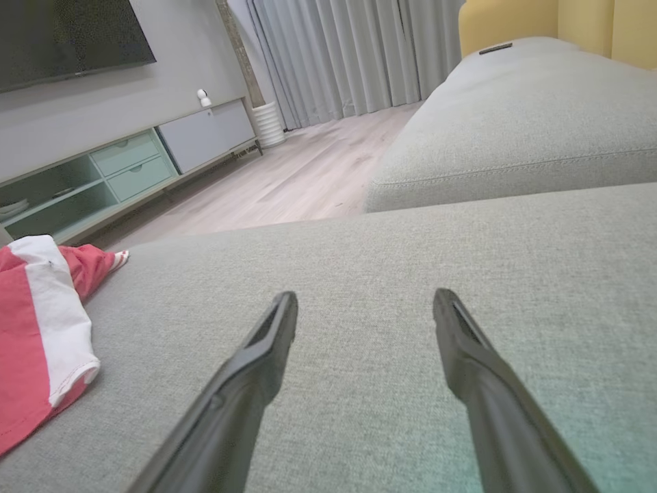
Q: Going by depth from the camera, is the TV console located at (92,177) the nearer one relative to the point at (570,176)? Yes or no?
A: No.
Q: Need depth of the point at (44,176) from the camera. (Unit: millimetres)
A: Approximately 1866 millimetres.
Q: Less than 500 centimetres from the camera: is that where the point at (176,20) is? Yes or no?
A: Yes.
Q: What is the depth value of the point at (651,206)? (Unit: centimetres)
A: Approximately 20 centimetres.
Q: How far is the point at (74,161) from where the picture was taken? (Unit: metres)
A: Approximately 1.94 metres.
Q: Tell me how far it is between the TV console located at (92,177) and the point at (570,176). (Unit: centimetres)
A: Approximately 227 centimetres.
